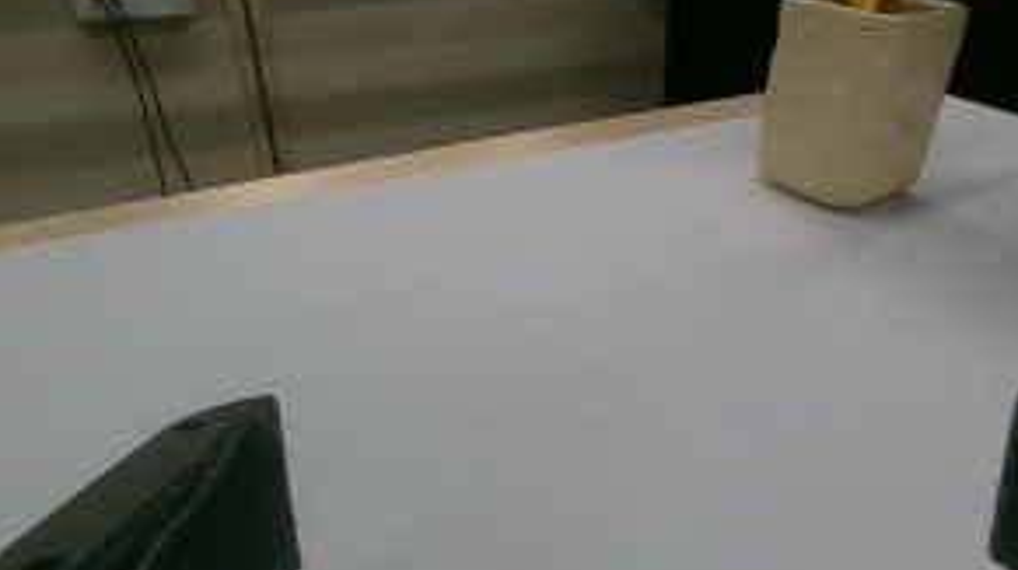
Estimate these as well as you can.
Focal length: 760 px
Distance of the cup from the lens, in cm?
Around 40.6 cm
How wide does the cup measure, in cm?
Around 9.6 cm
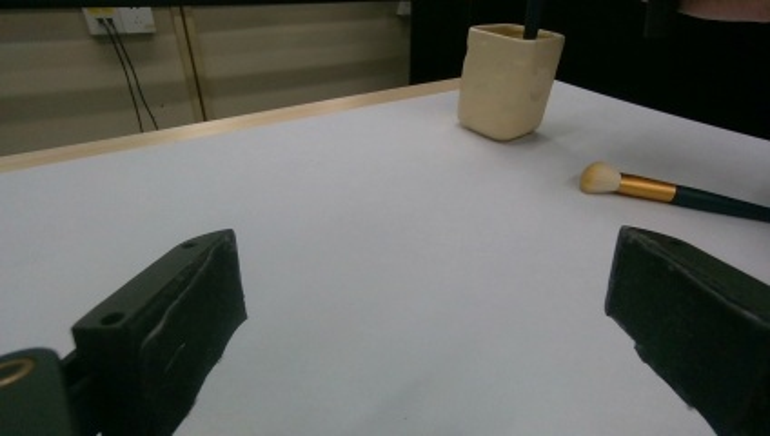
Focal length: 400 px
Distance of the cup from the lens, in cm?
Around 40.3 cm
